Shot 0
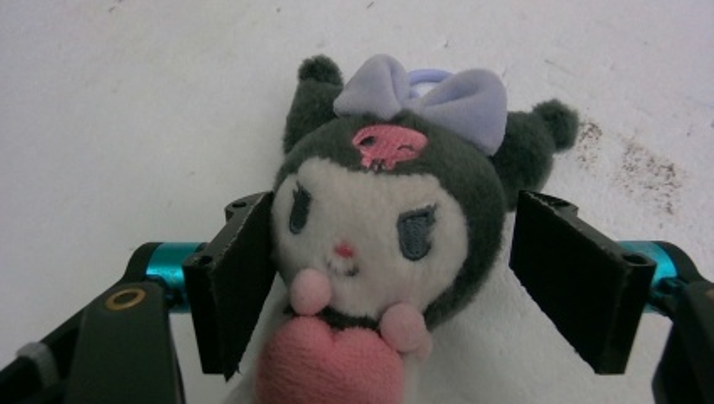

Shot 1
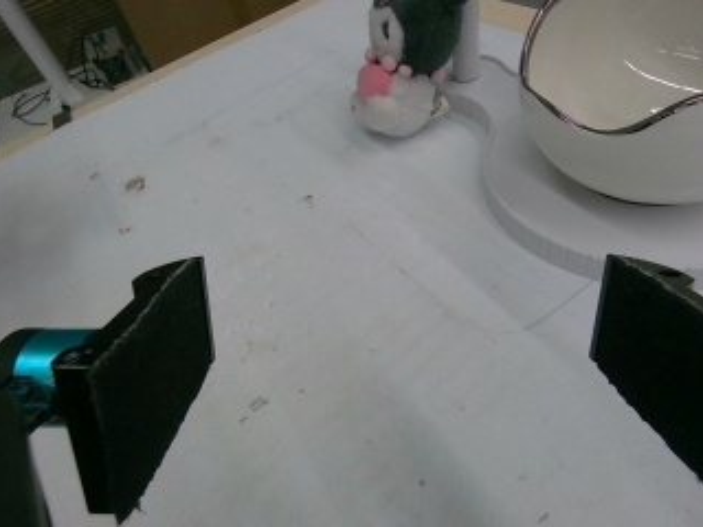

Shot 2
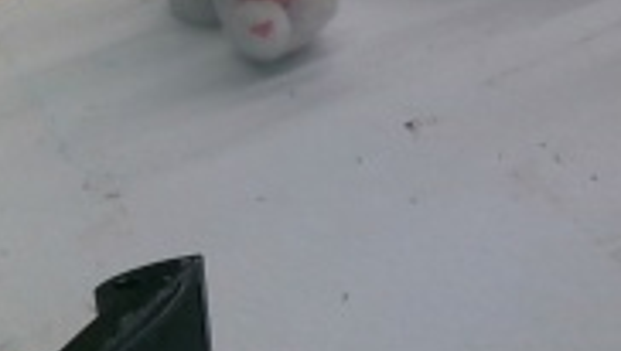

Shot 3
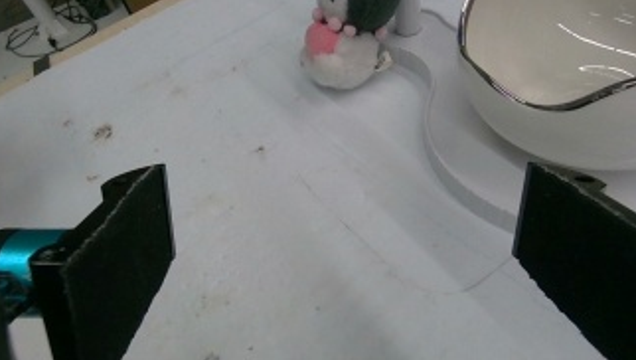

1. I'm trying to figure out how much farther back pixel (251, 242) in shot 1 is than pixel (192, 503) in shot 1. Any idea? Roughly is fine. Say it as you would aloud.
One hundred two millimetres.
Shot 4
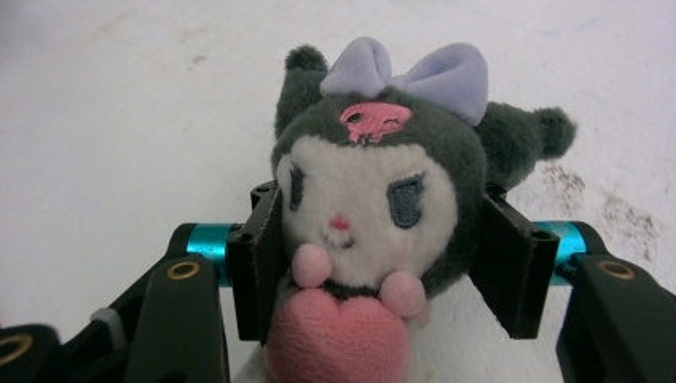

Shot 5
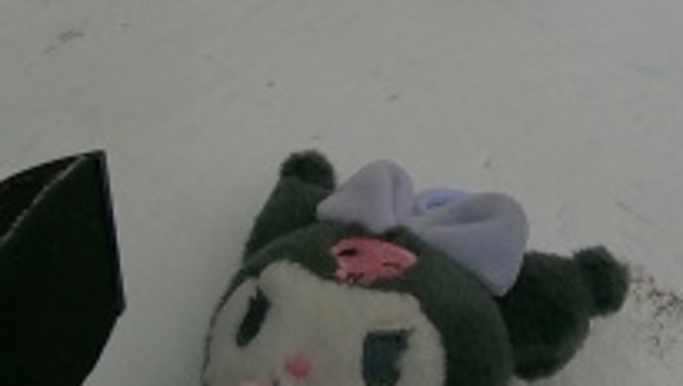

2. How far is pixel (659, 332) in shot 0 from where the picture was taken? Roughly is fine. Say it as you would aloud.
One hundred four millimetres.
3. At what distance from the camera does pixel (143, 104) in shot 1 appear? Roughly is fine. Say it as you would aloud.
Four hundred eighty millimetres.
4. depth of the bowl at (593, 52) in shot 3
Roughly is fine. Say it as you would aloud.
Two hundred forty-six millimetres.
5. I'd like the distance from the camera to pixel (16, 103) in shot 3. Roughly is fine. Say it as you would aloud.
Four hundred thirty-one millimetres.
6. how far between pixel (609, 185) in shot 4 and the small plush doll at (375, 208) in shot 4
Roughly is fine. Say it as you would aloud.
One hundred thirty-six millimetres.
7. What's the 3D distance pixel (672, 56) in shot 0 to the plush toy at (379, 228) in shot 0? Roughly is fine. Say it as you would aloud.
One hundred sixty-one millimetres.
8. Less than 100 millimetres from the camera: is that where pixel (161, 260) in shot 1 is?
No.
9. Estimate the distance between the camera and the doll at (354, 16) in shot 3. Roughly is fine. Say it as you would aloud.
Two hundred eighty-three millimetres.
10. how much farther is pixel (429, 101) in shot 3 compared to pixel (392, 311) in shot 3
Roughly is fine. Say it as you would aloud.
Sixty-nine millimetres.
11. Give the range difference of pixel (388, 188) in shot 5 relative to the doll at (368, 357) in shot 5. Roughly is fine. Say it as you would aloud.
Thirty-five millimetres.
